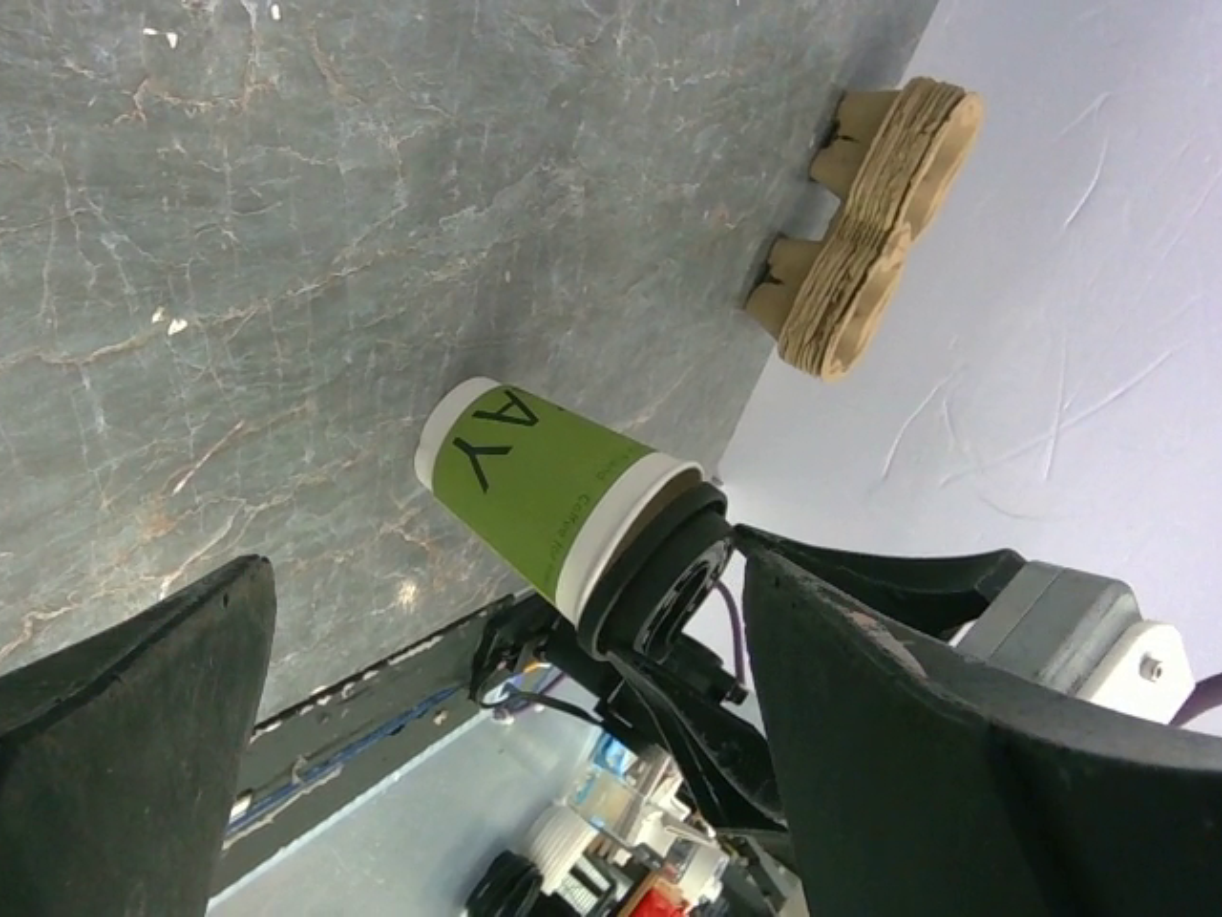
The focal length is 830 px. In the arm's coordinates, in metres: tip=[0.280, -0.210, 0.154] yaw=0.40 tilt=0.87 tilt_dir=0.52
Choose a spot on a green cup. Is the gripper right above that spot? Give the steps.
Green cup: pixel (554, 486)
Spot straight below the gripper: (79, 280)
Gap right in the image ≈ 0.117 m
Gap up in the image ≈ -0.127 m
Image right, in the arm's axes = (cos(yaw), sin(yaw)) = (cos(0.40), sin(0.40)) = (0.921, 0.389)
Image up, in the arm's axes = (-sin(yaw), cos(yaw)) = (-0.389, 0.921)
Move = gap right × image right + gap up × image up = 0.117 × (0.921, 0.389) + (-0.127) × (-0.389, 0.921) = (0.157, -0.071) m
New position = tip + move = (0.280, -0.210) + (0.157, -0.071) = (0.437, -0.281) m
Length of the move = √(0.157² + (-0.071)²) = 0.172 m
Lined up (within 0.02 m)? 0.172 ≥ 0.02, so no
